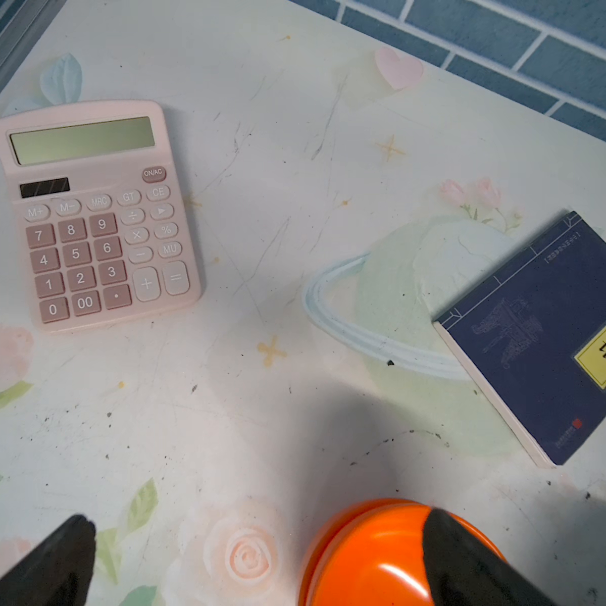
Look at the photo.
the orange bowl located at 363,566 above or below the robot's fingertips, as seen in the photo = Below.
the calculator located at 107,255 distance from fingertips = 0.202m.
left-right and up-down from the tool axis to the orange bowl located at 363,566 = 0.066m right, 0.140m down.
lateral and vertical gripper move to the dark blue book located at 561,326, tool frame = 0.251m right, 0.045m down.
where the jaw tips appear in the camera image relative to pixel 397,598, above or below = Above.
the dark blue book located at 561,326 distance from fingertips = 0.315m.
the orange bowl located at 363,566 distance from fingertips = 0.167m.
